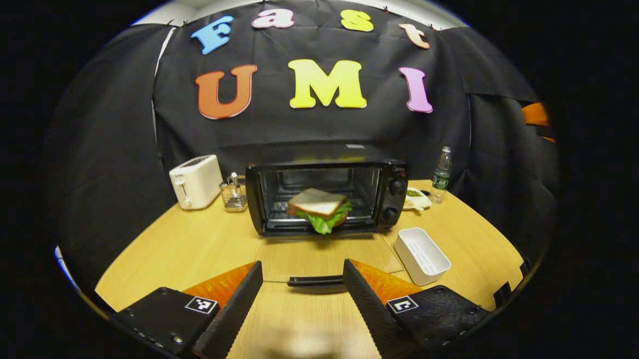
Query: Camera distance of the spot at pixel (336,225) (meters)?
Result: 0.343 meters
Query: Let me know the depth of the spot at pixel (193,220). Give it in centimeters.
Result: 41.1 centimeters
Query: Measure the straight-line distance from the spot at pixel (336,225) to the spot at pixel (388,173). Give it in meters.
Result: 0.156 meters
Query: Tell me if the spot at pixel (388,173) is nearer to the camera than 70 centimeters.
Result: yes
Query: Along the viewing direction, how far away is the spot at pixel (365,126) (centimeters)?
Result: 71.3 centimeters
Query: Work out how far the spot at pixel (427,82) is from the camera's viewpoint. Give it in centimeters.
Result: 64.5 centimeters
